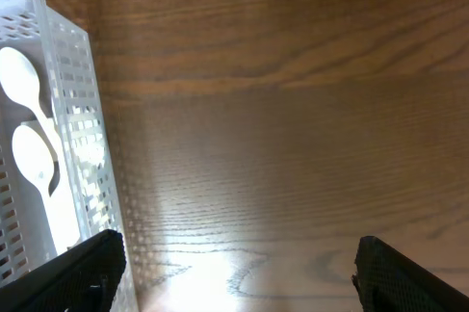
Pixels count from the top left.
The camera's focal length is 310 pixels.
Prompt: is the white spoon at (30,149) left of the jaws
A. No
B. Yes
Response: B

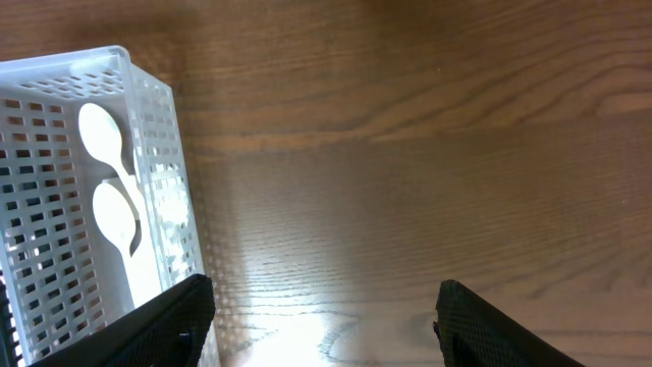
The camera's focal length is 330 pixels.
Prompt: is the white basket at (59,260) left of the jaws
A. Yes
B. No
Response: A

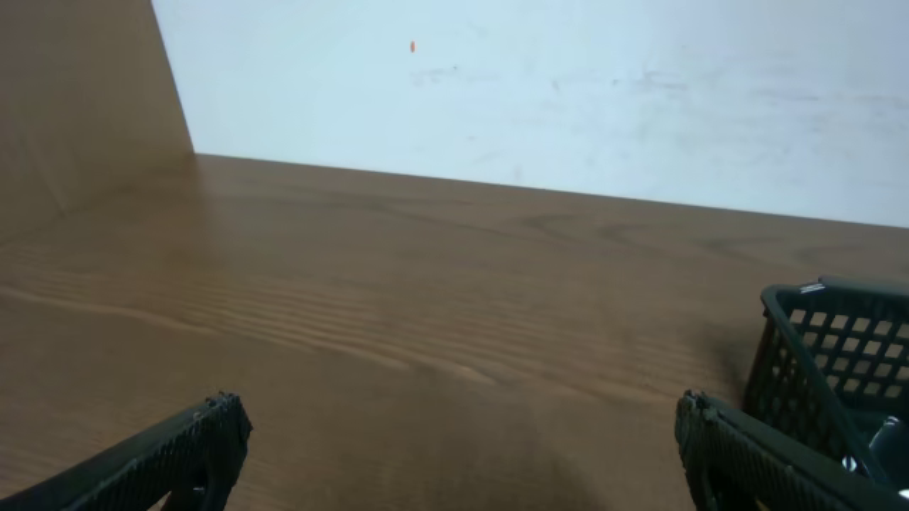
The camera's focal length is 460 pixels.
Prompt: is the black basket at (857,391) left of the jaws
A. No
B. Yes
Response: A

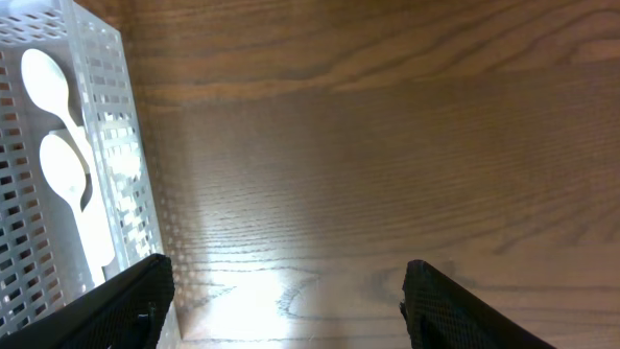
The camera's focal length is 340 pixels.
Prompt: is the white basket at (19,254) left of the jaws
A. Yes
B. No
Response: A

